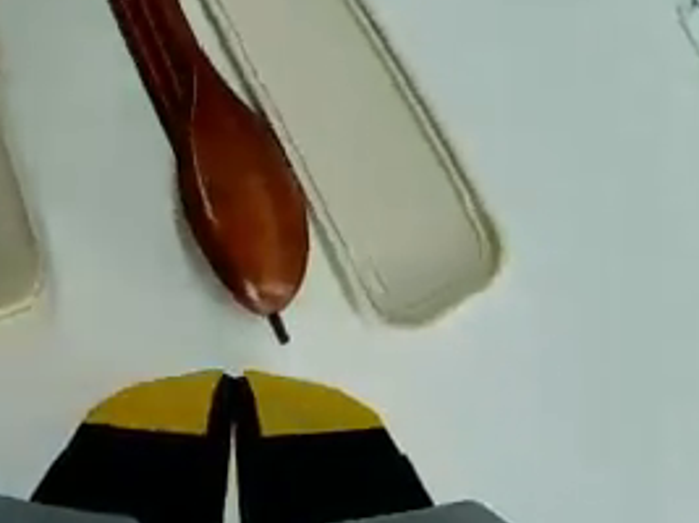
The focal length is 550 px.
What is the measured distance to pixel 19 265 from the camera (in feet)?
0.43

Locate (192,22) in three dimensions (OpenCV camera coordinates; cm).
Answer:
(-5.1, -7.8, 16.4)

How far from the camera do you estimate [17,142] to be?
0.447 feet

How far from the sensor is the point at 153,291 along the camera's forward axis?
0.471 ft

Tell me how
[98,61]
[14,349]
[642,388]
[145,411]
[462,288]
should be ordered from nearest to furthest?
[145,411], [14,349], [98,61], [462,288], [642,388]

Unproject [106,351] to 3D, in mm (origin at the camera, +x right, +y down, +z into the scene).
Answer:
(-62, 26, 136)

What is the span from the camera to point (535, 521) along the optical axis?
17.1cm

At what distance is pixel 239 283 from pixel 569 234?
0.13 metres

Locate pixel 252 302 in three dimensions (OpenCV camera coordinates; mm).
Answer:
(-25, 11, 146)

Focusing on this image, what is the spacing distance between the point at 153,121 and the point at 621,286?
18.4 cm

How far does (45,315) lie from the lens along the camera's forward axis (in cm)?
13.2

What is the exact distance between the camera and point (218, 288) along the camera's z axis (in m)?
0.15

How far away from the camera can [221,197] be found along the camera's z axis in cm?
14.5

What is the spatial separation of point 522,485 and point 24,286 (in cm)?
16.6

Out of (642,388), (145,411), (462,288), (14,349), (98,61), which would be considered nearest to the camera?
(145,411)

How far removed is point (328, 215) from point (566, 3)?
170 mm

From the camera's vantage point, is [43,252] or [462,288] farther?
[462,288]

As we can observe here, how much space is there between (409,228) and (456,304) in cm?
2.9

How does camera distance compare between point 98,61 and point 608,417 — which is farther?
point 608,417

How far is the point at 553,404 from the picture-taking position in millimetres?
182

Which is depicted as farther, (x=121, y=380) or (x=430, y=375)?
(x=430, y=375)

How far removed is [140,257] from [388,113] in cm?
9.4

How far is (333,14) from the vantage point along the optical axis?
183 millimetres
